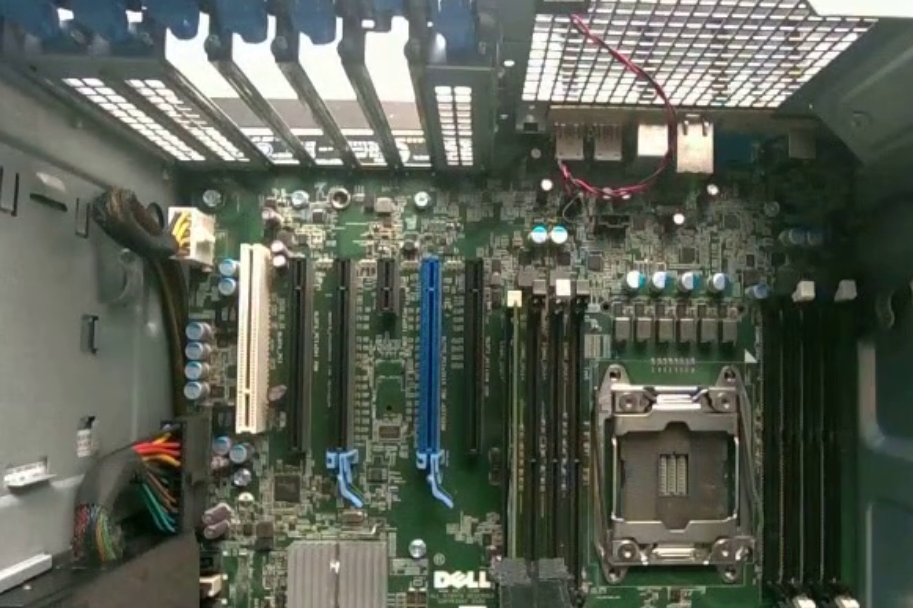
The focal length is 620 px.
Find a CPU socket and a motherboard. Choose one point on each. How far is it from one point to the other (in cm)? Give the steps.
CPU socket: pixel (670, 486), depth ≈ 29.7 cm
Motherboard: pixel (461, 376), depth ≈ 29.9 cm
Difference in the image plane ≈ 11.4 cm
Depth difference = 29.9 - 29.7 = 0.2 cm
Total distance = √(difference in the image plane² + depth difference²) = √(11.4² + 0.2²) = 11.4 cm
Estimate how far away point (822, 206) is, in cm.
30.8
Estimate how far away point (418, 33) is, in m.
0.190
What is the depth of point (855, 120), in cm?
24.3
